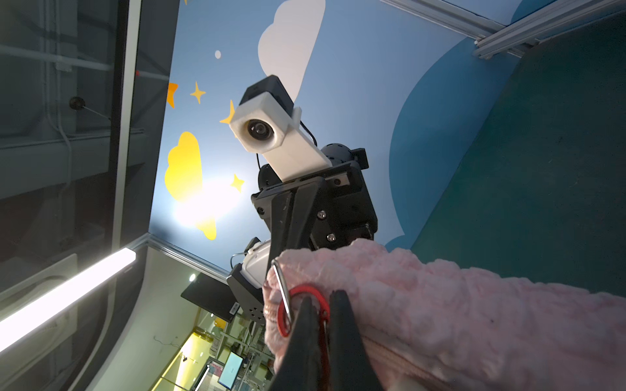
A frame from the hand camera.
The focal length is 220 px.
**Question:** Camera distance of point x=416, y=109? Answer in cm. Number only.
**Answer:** 61.4

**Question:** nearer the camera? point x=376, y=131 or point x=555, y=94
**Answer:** point x=555, y=94

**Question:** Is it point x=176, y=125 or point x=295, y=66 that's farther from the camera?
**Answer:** point x=176, y=125

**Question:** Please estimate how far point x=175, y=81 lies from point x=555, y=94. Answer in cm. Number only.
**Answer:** 97.3

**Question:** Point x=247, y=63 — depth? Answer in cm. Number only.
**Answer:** 66.6

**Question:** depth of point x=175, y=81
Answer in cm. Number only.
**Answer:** 73.5

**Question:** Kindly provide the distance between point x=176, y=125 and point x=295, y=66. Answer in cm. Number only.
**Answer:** 47.3

